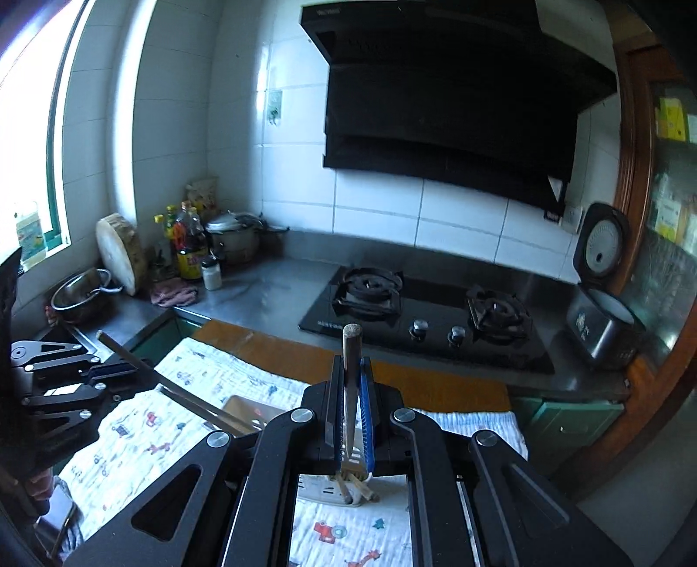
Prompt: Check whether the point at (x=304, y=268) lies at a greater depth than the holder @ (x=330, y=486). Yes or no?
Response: yes

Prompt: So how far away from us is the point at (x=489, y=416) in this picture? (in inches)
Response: 17.5 inches

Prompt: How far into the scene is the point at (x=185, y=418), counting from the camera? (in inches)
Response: 15.7 inches

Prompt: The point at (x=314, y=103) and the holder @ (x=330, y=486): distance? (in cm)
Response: 111.1 centimetres

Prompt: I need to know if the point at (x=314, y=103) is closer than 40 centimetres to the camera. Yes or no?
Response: no

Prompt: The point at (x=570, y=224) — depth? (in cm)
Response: 75.4 centimetres

